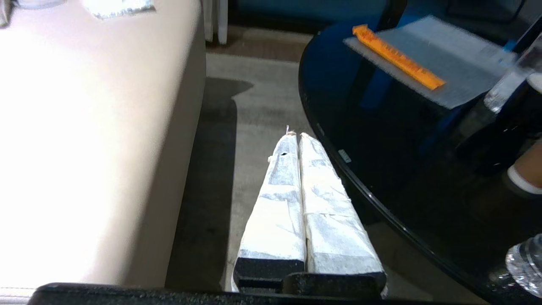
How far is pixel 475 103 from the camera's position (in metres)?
0.60

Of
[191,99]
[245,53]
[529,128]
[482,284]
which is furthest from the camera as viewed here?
[245,53]

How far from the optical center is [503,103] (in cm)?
56.4

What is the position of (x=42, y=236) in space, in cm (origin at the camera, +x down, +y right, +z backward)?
(8.6, -24.7, -29.5)

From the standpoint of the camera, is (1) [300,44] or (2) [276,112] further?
(1) [300,44]

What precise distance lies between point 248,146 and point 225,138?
93mm

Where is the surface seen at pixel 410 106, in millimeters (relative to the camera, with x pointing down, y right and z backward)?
(-103, 285, -556)

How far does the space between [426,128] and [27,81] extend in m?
0.69

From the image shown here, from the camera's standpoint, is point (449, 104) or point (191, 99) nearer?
point (449, 104)

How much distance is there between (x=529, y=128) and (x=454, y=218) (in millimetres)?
278

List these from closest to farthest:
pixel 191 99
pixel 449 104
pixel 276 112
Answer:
pixel 449 104 < pixel 191 99 < pixel 276 112

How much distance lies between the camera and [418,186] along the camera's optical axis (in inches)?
16.38

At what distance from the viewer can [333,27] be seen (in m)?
0.74

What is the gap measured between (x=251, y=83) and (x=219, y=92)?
168 millimetres

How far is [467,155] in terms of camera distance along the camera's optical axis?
481 mm

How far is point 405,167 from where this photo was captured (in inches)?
17.29

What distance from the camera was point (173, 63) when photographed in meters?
0.53

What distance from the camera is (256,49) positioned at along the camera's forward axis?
1.49 metres

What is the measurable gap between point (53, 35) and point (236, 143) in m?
0.60

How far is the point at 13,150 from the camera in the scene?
13.91 inches

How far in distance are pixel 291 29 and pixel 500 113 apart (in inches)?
53.63

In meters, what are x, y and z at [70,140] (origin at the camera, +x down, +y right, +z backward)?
(-0.022, -0.276, -0.374)

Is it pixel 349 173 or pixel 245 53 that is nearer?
pixel 349 173
